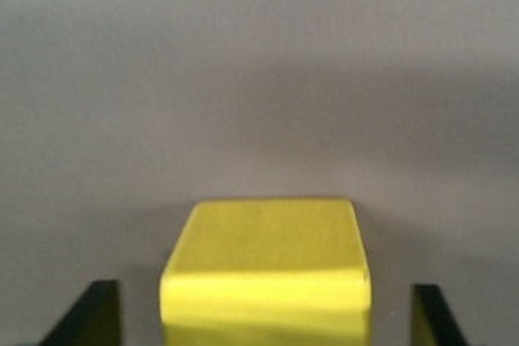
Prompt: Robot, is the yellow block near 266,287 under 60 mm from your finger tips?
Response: yes

